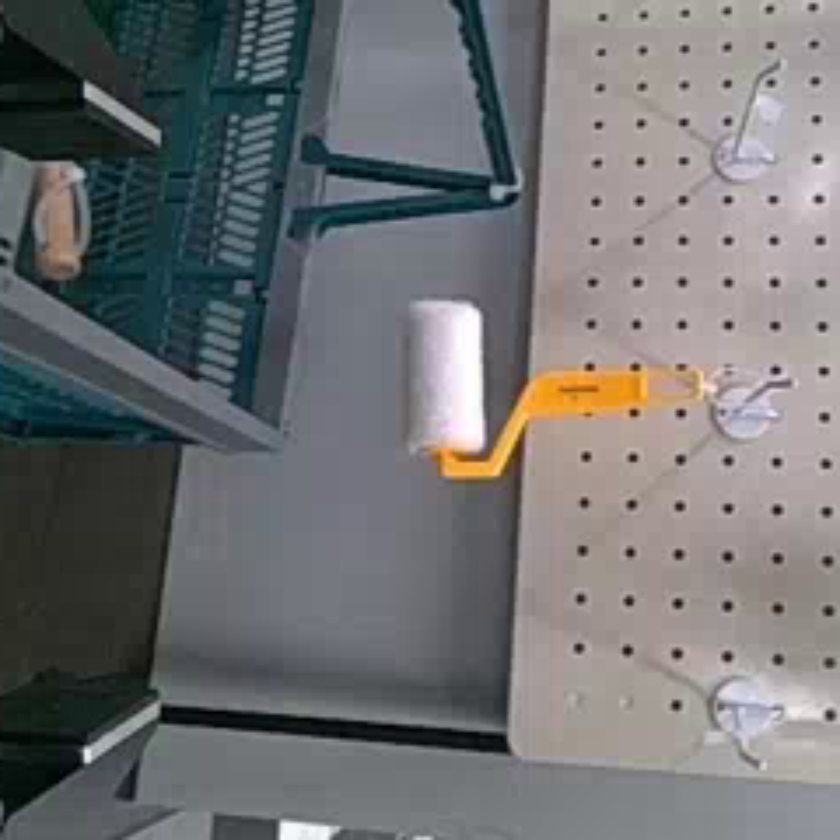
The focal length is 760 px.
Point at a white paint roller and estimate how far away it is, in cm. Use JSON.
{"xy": [446, 323], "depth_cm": 38.6}
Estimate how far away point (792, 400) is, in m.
0.465
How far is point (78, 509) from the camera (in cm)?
45.2
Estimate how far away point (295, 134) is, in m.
0.420
